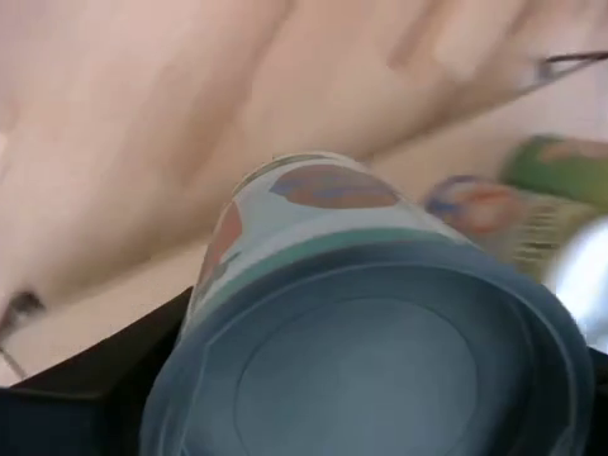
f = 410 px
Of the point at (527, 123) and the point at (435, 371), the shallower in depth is the point at (435, 371).
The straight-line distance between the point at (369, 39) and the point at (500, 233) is 14.2 cm.
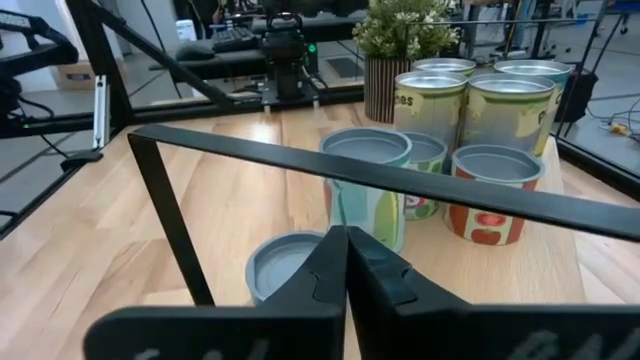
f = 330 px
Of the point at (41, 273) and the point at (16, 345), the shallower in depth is the point at (16, 345).
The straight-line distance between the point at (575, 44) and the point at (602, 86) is 160.6 cm.
